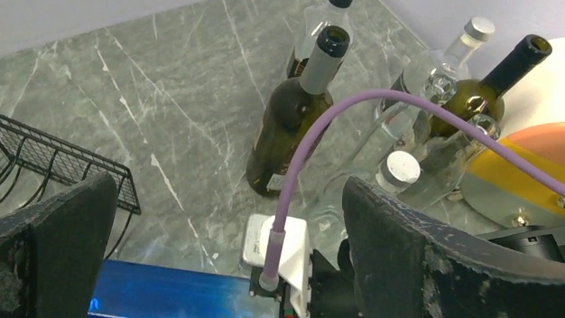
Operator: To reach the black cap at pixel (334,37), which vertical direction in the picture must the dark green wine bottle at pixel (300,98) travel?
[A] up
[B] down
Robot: [A] up
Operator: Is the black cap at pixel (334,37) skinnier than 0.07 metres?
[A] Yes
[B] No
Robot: [A] Yes
